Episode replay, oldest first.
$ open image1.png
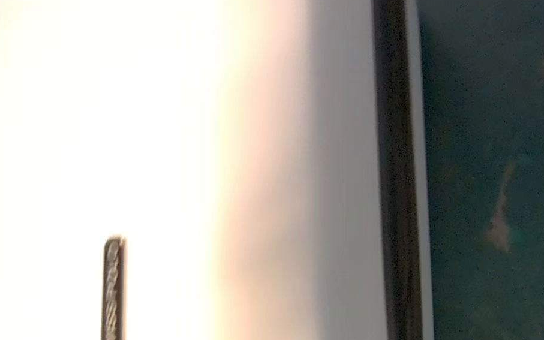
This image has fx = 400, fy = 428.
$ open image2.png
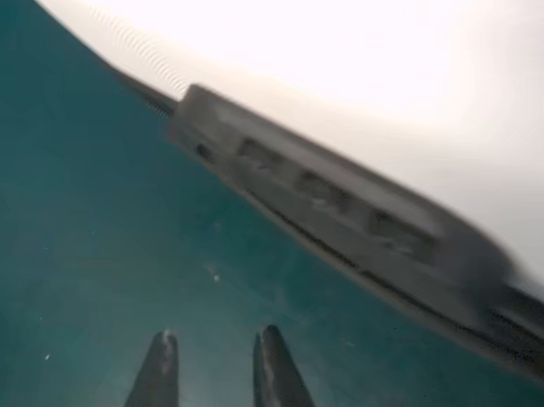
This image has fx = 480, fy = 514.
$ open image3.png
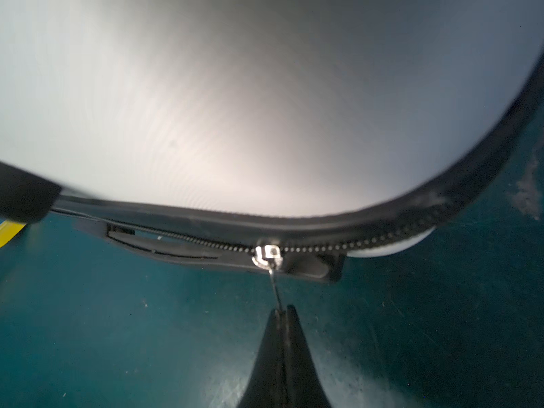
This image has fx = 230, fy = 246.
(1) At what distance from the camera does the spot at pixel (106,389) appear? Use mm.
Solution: Around 229 millimetres.
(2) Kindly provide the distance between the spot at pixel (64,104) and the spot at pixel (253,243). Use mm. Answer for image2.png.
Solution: 206 millimetres or so.
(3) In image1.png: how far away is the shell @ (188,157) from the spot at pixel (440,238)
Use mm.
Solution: 215 millimetres or so.
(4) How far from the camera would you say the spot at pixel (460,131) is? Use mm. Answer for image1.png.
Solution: Around 309 millimetres.
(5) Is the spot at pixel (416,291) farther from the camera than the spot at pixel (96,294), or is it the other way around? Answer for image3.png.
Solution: The spot at pixel (96,294) is farther.
